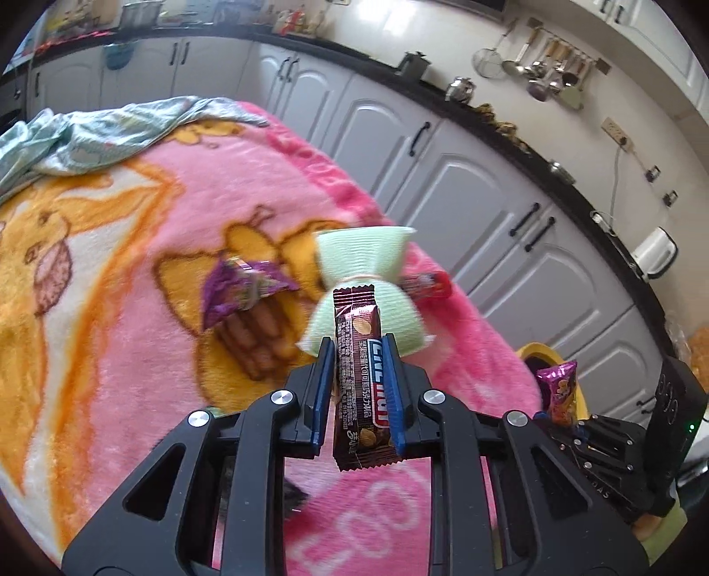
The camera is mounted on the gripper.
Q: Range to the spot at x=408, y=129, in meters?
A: 0.760 m
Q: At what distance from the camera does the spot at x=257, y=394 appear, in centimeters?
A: 15.9 cm
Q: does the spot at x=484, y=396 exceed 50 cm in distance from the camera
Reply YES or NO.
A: NO
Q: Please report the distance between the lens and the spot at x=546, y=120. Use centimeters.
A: 82.9 cm
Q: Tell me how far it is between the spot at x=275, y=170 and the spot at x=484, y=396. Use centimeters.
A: 36.8 cm
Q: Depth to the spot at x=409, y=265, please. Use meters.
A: 0.318 m
